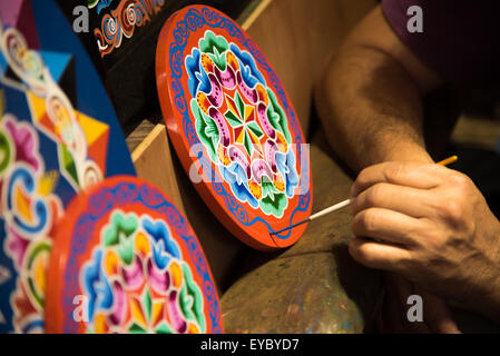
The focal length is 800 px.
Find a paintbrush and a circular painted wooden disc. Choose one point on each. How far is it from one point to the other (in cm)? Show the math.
Paintbrush: pixel (346, 203), depth ≈ 70.6 cm
Circular painted wooden disc: pixel (234, 126), depth ≈ 73.8 cm
Offset in the image plane ≈ 12.2 cm
Depth offset = 73.8 − 70.6 = 3.2 cm
Total distance = √(offset in the image plane² + depth offset²) = √(12.2² + 3.2²) = 12.6 cm
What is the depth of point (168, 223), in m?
0.639
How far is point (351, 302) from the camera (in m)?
0.696
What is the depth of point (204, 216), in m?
0.733
